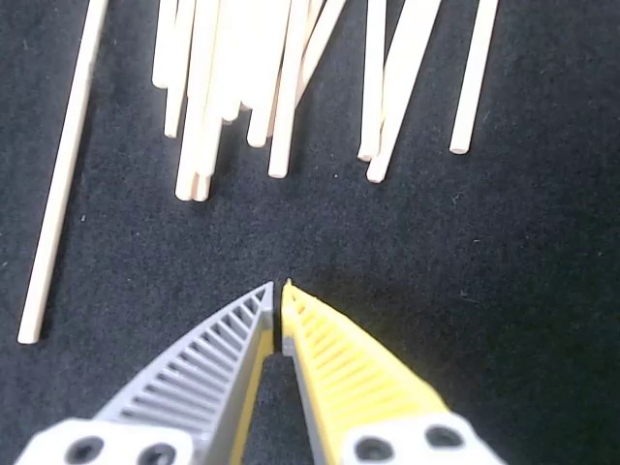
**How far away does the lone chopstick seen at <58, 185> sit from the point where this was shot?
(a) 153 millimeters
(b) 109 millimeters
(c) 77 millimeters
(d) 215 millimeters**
a

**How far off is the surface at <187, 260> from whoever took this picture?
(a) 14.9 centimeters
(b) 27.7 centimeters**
a

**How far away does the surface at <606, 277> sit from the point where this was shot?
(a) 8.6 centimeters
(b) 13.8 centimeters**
b

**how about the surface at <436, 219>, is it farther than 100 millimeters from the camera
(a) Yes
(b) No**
a

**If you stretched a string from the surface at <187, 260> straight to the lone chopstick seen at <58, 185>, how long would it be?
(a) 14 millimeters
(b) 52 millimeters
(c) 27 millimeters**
b

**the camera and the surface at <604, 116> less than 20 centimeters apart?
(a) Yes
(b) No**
a

